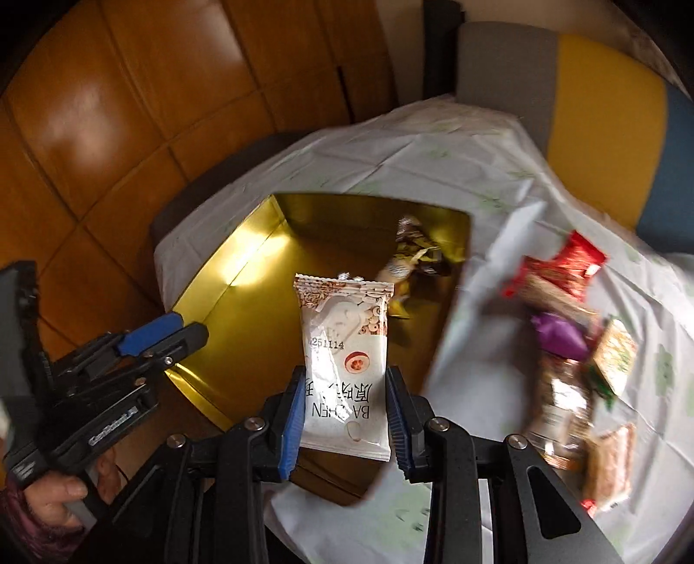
Determine whether the red packet at (563, 264) is positioned farther from the camera than the shallow gold tray at (242, 313). -> no
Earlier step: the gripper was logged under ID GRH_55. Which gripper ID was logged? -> The logged gripper ID was GRH_55.
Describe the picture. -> A black and blue gripper holds a wrapped snack over a gold tray, with more colourful wrapped items on a white covering to the right.
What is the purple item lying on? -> The purple item is lying on the white covering with faint green patterns.
Which has the larger distance to the camera, the white snack packet at (342, 338) or the surface at (412, 352)? -> the surface at (412, 352)
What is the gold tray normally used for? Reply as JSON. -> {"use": "holding or carrying items"}
